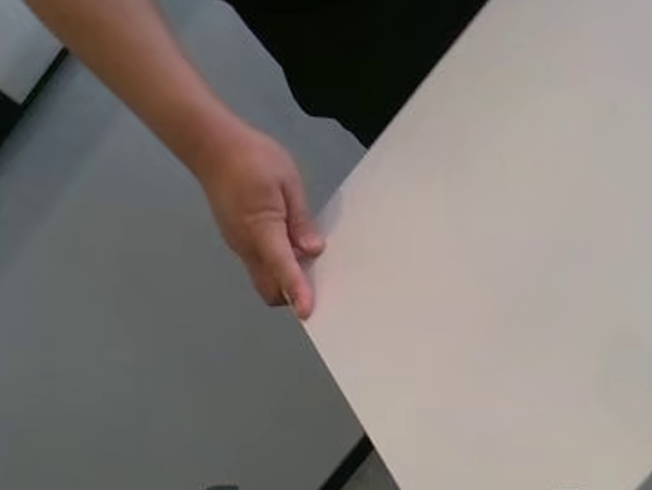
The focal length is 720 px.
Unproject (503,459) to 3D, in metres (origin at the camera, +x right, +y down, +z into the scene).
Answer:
(0.067, 0.081, 0.262)

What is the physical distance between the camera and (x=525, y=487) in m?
0.245

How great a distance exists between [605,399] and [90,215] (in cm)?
119.1

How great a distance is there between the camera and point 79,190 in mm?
1293

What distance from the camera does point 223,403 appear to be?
4.876 feet

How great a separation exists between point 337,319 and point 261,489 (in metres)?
1.253

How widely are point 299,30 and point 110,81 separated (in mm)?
226

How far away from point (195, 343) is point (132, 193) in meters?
0.321

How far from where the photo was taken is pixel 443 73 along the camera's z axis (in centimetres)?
54.1

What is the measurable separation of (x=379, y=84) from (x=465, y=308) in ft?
1.405

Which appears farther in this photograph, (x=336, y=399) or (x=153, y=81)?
(x=336, y=399)

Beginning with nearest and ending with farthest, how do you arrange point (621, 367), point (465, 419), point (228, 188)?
point (621, 367) → point (465, 419) → point (228, 188)

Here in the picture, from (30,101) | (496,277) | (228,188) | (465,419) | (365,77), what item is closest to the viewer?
(465,419)

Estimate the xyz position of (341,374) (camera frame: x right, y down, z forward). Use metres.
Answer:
(0.009, 0.072, 0.393)

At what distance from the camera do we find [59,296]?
1.323 meters

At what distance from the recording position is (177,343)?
142.0 centimetres

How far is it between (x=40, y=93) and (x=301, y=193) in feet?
2.822

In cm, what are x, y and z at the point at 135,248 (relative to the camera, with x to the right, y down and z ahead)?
(-35.3, 0.9, 134.8)

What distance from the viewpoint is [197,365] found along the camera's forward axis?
4.743 ft

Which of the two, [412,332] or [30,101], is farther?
[30,101]

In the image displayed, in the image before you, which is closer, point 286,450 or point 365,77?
point 365,77

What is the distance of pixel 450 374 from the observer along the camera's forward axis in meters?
0.318

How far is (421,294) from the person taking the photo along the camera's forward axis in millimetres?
377
